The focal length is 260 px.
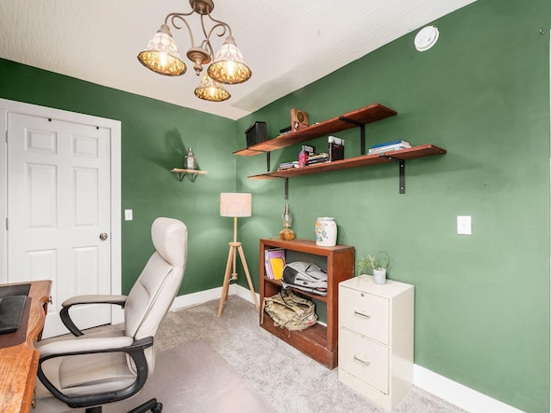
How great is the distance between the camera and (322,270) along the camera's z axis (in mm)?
2381

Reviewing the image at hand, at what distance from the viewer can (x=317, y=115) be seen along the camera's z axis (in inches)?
102

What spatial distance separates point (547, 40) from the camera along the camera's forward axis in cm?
143

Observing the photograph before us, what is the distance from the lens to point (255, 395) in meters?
1.73

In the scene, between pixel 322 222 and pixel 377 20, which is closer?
pixel 377 20

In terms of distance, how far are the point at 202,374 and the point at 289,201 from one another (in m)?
1.77

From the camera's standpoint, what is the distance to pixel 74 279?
249 cm

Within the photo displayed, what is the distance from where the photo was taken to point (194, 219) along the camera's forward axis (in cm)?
330

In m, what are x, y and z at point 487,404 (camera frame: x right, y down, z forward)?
(1.24, 1.16, 1.56)

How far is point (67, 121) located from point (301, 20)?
2299mm

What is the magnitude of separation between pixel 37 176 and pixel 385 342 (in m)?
3.13

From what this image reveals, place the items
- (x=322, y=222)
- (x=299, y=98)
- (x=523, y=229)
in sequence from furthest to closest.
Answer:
1. (x=299, y=98)
2. (x=322, y=222)
3. (x=523, y=229)

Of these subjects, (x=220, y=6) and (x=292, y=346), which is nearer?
(x=220, y=6)

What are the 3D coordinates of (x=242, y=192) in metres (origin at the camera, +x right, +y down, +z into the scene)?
(-0.46, -0.19, 3.59)

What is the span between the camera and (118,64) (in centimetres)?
229

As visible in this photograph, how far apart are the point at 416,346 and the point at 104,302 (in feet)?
6.89

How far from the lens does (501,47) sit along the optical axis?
157cm

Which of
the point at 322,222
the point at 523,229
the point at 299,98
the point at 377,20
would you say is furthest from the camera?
the point at 299,98

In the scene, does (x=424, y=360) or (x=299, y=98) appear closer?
(x=424, y=360)

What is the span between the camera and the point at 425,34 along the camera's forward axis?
6.09 feet

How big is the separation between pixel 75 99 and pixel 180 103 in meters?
1.04

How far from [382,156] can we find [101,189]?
265cm

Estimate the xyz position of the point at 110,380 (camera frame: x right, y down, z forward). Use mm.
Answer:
(-732, 774, 1136)
